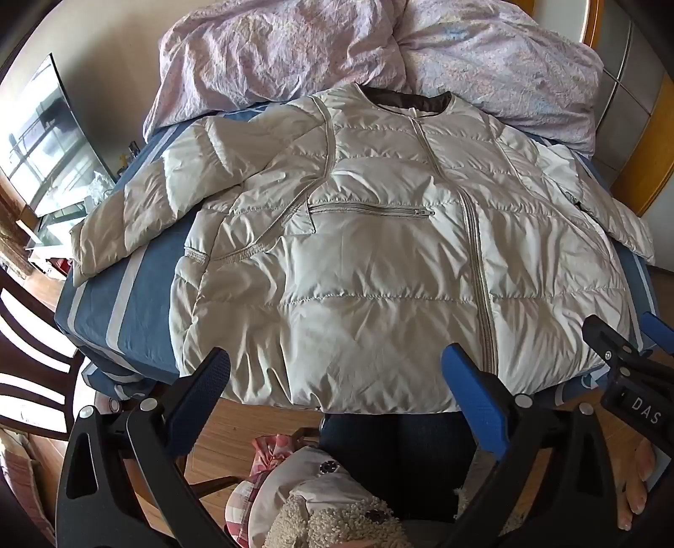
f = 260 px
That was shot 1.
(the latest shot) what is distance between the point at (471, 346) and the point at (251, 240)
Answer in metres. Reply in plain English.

Around 0.22 m.

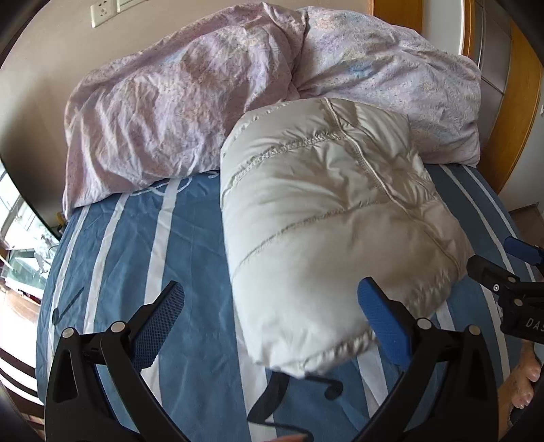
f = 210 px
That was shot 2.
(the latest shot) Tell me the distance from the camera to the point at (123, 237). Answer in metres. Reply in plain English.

Looks like 0.30 m.

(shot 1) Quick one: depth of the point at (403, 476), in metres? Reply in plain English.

0.31 m from the camera.

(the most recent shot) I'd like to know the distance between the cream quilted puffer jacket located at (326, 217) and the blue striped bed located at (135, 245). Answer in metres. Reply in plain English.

Looks like 0.30 m.

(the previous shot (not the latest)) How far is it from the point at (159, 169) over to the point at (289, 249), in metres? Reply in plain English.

Somewhere around 0.29 m.

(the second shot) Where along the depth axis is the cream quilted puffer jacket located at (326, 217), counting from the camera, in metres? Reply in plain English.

I'd say 0.15 m.

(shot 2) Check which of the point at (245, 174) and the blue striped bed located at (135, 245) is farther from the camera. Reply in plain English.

The farther one is the blue striped bed located at (135, 245).

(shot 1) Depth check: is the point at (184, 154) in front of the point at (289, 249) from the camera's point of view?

no

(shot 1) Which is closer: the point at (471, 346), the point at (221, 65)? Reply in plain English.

Going with the point at (471, 346).

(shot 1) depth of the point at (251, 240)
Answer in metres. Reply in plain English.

0.24 m or so.

